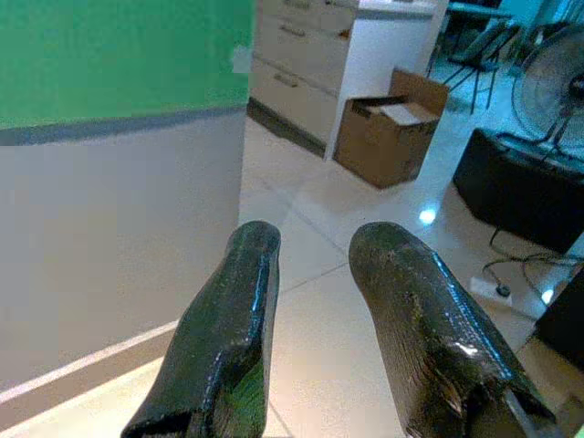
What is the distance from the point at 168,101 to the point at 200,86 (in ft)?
0.180

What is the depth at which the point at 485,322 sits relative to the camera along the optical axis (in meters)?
0.063

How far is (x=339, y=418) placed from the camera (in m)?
0.791

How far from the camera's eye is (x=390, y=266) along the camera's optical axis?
76 millimetres

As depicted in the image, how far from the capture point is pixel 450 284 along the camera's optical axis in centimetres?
6.8

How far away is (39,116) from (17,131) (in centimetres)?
3.3

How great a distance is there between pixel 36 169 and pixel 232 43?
1.084 feet

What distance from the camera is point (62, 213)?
55.8 cm

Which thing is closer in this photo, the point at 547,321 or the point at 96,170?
the point at 96,170

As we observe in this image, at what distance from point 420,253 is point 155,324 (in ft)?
2.796

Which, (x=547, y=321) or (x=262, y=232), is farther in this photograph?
(x=547, y=321)

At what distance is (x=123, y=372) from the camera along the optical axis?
817 millimetres

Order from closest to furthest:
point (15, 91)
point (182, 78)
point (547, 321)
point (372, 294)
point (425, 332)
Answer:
point (425, 332)
point (372, 294)
point (15, 91)
point (182, 78)
point (547, 321)

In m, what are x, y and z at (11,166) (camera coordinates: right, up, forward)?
(-0.367, 0.066, 0.479)

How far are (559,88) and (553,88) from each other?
0.018 metres

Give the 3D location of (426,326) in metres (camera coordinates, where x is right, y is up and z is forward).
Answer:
(0.022, -0.018, 0.062)

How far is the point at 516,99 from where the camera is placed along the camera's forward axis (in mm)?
1375

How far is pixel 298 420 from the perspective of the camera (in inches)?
30.68

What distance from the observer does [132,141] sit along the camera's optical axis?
0.556 meters

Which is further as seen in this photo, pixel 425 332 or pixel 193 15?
pixel 193 15

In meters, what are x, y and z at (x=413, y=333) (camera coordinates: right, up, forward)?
(0.021, -0.020, 0.064)

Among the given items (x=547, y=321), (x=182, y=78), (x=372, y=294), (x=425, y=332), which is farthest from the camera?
(x=547, y=321)

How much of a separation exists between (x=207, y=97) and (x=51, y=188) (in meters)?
0.265
